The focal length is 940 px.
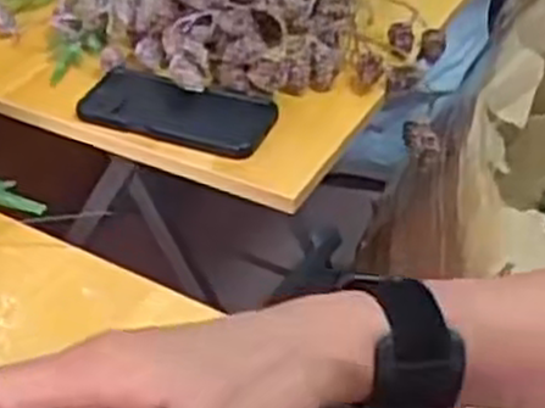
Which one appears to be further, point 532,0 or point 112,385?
point 532,0

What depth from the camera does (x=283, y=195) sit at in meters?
0.73

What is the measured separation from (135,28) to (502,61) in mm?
378

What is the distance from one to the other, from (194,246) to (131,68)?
0.52 meters

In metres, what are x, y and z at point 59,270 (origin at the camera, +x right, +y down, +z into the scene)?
(-0.151, 0.048, 0.655)

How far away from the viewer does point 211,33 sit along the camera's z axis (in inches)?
32.44

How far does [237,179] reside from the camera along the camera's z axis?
0.74m

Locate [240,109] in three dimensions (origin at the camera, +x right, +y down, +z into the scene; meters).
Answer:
(-0.027, -0.081, 0.798)

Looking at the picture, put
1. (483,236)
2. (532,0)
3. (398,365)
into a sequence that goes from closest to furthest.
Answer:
(398,365)
(483,236)
(532,0)

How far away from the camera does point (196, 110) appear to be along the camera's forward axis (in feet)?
2.60

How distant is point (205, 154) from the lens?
75.2 cm

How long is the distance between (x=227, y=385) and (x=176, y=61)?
1.717 feet

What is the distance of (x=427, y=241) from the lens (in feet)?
2.72

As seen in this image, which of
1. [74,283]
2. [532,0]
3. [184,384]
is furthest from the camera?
[532,0]

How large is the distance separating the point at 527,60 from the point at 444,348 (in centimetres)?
66.8

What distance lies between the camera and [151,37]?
846mm

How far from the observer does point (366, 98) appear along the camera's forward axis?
2.737 ft

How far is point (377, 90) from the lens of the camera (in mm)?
834

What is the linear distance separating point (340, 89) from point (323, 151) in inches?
3.86

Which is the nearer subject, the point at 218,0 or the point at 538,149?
the point at 218,0

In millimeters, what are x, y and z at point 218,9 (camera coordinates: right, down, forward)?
(-48, -177, 846)

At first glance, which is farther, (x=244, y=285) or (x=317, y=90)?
(x=244, y=285)

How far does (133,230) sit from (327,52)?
36.3cm
